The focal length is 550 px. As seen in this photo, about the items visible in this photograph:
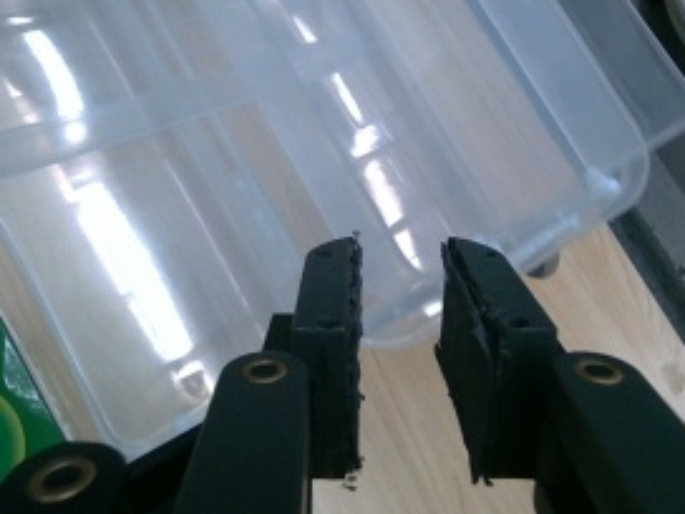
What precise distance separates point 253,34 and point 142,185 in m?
0.135

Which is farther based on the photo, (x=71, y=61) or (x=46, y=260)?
(x=71, y=61)

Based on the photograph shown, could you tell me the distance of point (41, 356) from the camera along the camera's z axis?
0.880 ft

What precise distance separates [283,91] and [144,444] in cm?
23.0

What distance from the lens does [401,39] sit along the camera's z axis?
41.2cm

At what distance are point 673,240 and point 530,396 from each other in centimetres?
154.0

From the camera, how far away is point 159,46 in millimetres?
345

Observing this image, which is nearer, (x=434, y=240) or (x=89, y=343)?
(x=89, y=343)

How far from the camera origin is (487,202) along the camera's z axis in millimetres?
390

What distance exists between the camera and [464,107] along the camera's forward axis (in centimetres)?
41.0

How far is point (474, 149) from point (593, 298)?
0.144 metres

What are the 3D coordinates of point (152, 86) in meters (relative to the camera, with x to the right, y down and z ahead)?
(-0.116, -0.104, 0.335)

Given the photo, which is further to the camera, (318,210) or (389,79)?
(389,79)

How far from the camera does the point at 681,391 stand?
0.417 metres

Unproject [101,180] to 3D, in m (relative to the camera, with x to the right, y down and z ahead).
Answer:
(-0.134, -0.043, 0.307)

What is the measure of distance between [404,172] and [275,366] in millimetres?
318

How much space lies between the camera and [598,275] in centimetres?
42.0

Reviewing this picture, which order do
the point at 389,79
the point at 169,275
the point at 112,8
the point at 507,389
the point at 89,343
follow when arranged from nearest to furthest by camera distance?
the point at 507,389 < the point at 89,343 < the point at 169,275 < the point at 112,8 < the point at 389,79

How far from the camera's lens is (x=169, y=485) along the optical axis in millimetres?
63

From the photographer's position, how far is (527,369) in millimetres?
72

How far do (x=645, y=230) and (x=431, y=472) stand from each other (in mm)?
1250

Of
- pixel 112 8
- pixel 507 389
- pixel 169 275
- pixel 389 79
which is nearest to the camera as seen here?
pixel 507 389

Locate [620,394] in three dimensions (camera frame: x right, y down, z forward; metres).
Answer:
(0.033, 0.016, 0.064)
